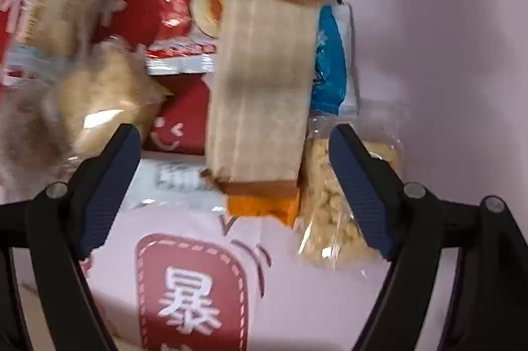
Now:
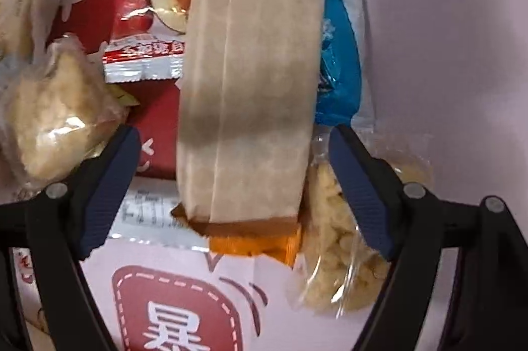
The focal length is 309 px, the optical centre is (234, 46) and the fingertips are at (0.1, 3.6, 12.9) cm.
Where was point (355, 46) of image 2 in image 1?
[343, 51]
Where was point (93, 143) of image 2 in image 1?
[136, 122]
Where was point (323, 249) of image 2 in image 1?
[317, 206]
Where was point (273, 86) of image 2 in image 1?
[280, 78]
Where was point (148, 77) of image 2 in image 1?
[185, 71]
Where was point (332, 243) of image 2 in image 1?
[323, 201]
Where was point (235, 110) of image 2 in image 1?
[253, 95]
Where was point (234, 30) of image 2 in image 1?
[254, 38]
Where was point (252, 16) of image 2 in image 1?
[267, 27]
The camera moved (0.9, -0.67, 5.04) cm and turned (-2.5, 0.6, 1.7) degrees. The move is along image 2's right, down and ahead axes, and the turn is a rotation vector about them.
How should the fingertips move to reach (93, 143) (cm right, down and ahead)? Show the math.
In image 1: (136, 122)
Lens distortion: too large to triangulate
Estimated depth ≈ 14.7 cm
Right of the camera ≈ -7.5 cm
Down from the camera ≈ 5.2 cm
Offset = (right, down, depth) - fingertips = (-7.5, 5.2, 14.7) - (0.1, 3.6, 12.9) = (-7.6, 1.6, 1.8) cm
Between the fingers? no
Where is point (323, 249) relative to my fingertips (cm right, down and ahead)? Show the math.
In image 1: (317, 206)
Lens distortion: too large to triangulate
Estimated depth ≈ 11.6 cm
Right of the camera ≈ 4.1 cm
Down from the camera ≈ 9.5 cm
Offset = (right, down, depth) - fingertips = (4.1, 9.5, 11.6) - (0.1, 3.6, 12.9) = (4.0, 5.9, -1.3) cm
Between the fingers? no
